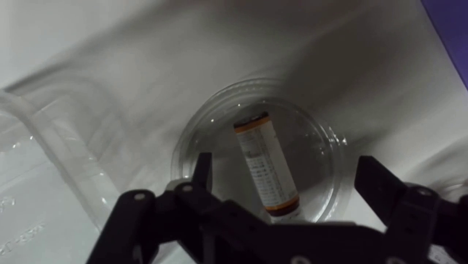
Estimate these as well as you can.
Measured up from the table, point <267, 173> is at 2.7 centimeters.
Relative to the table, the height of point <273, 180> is 2.7 centimeters.
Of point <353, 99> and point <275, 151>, point <353, 99> is lower.
